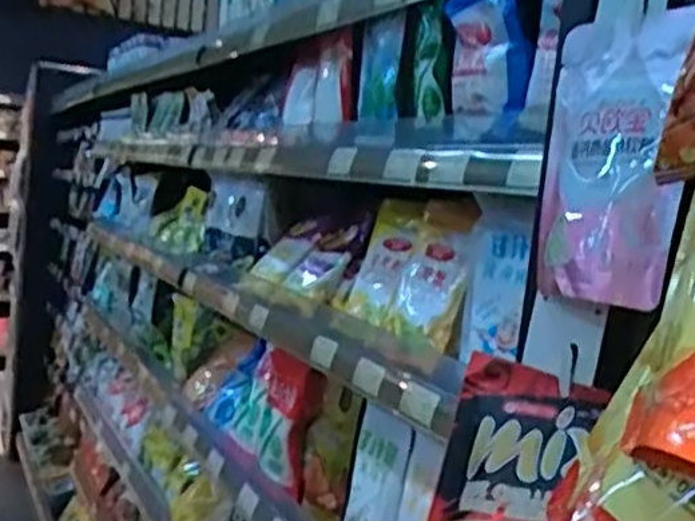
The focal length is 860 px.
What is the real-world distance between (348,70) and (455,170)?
410 millimetres

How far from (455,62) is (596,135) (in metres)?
0.406

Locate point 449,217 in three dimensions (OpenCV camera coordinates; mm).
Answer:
(128, -54, 1072)

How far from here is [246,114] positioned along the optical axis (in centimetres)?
182.9

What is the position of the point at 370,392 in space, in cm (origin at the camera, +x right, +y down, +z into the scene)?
(2.9, 16.3, 105.8)

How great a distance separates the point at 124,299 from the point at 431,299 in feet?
6.314

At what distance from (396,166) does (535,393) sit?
0.501m

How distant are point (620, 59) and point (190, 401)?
4.805 ft

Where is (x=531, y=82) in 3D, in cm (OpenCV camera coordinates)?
(17.6, -17.1, 81.7)

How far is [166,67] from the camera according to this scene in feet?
7.426

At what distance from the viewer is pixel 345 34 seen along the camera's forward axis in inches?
48.08

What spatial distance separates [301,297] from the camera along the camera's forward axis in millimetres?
1372

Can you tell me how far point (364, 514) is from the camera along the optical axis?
3.582 ft

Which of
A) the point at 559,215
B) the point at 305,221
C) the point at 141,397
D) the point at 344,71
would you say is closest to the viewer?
the point at 559,215

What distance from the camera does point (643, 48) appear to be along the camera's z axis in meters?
0.509

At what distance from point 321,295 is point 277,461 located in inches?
11.23

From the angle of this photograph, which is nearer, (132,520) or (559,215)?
(559,215)

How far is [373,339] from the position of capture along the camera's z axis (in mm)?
1078

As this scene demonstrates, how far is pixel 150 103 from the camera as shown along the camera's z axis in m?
2.637

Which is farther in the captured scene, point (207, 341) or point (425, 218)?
point (207, 341)

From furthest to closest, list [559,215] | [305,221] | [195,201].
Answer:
[195,201] > [305,221] > [559,215]

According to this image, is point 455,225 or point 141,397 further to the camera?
point 141,397

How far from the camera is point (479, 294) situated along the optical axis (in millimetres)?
945
